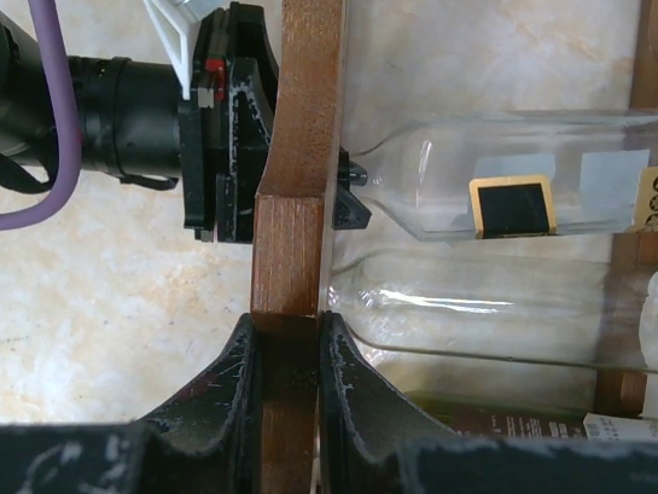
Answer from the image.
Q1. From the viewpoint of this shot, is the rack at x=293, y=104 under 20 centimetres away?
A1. Yep

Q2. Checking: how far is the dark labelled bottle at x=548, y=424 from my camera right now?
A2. Somewhere near 32.6 centimetres.

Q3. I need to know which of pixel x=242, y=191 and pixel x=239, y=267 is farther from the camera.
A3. pixel x=239, y=267

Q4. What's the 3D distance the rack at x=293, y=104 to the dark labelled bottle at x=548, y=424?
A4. Just about 28.4 centimetres.

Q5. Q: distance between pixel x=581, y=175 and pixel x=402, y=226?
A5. I'd say 12.0 centimetres.

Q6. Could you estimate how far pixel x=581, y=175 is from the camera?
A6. It's 28.8 centimetres away.

